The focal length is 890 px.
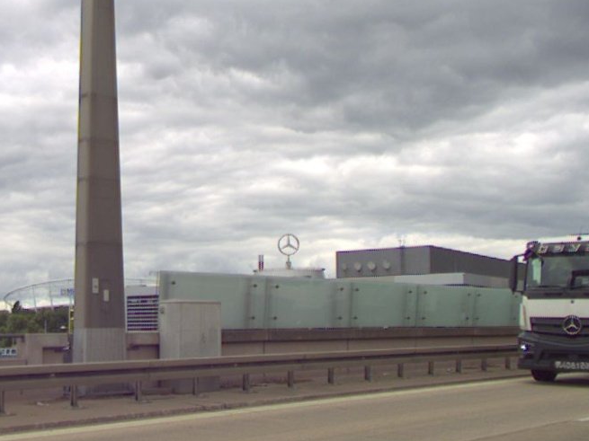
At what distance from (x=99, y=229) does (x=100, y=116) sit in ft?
5.77

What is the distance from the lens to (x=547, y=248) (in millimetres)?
20693

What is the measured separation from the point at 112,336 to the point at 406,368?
7908mm

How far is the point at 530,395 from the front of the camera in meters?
16.6

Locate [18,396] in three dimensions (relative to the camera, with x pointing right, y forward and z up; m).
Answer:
(-4.00, 12.57, -2.48)

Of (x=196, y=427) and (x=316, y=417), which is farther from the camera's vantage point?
(x=316, y=417)

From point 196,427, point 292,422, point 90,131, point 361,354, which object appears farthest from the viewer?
point 361,354

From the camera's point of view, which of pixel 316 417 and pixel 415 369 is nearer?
pixel 316 417

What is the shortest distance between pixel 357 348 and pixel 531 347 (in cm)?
453

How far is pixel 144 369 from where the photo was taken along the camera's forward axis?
12953 mm

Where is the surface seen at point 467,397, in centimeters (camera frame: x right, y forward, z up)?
(276, 1588, -285)

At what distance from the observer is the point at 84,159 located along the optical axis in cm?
1399

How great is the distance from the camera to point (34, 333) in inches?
504

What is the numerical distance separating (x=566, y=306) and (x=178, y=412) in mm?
10394

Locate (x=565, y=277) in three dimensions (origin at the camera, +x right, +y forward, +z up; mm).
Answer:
(5613, 21431, -1235)

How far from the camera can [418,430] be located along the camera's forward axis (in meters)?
11.4

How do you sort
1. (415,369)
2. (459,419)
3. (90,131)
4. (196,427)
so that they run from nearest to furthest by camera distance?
(196,427) → (459,419) → (90,131) → (415,369)

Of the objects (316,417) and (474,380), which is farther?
(474,380)

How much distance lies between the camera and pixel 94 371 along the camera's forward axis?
12216mm

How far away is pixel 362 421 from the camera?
12.1m

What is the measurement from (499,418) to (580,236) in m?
8.12

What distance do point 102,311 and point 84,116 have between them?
3014 mm

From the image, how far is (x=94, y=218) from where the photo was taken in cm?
1393
